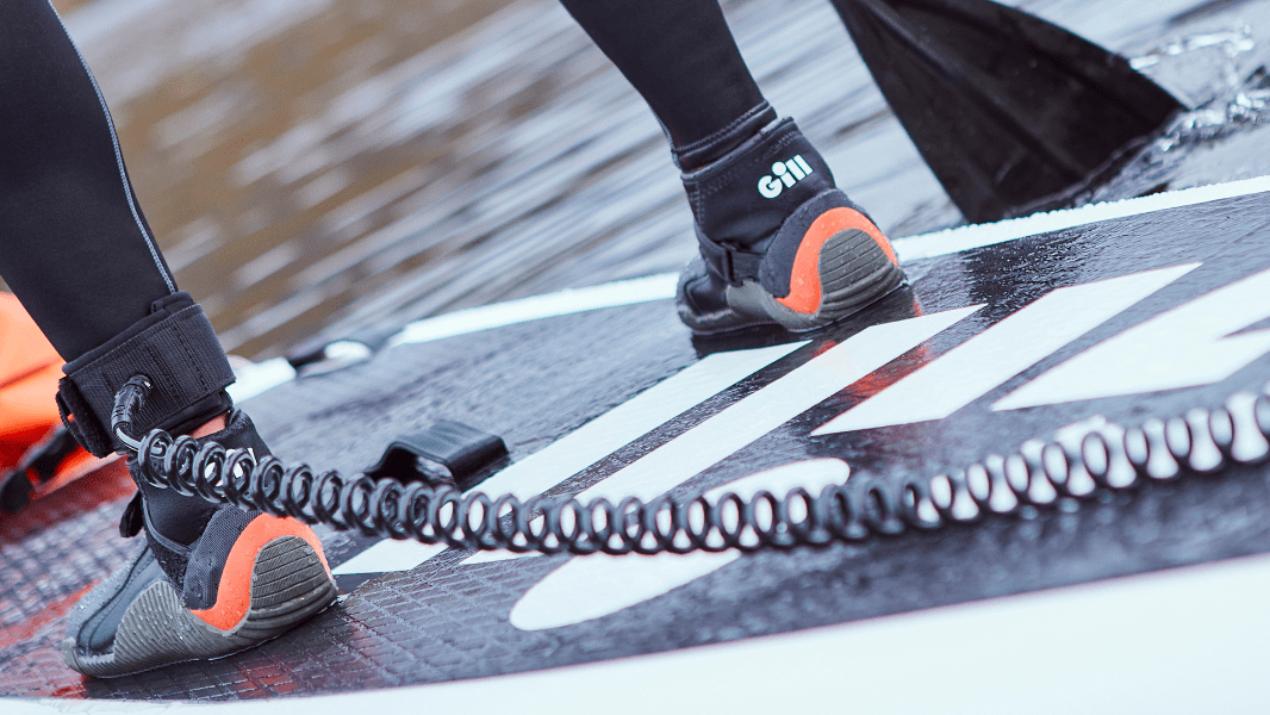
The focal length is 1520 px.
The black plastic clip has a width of 4.8 centimeters.
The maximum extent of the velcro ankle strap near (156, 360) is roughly 11.3 centimeters.
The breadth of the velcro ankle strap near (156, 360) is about 7.2 centimeters.
